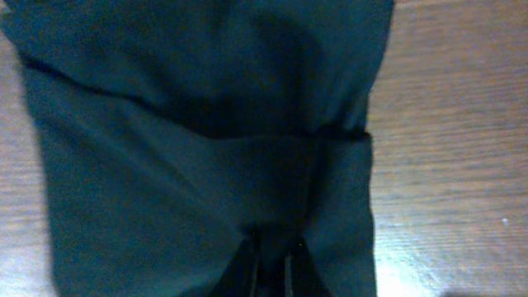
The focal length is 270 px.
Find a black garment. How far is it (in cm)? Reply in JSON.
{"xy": [182, 149], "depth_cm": 12.9}
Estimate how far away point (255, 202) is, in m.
0.127
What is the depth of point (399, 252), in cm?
12.9
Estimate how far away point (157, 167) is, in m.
0.132
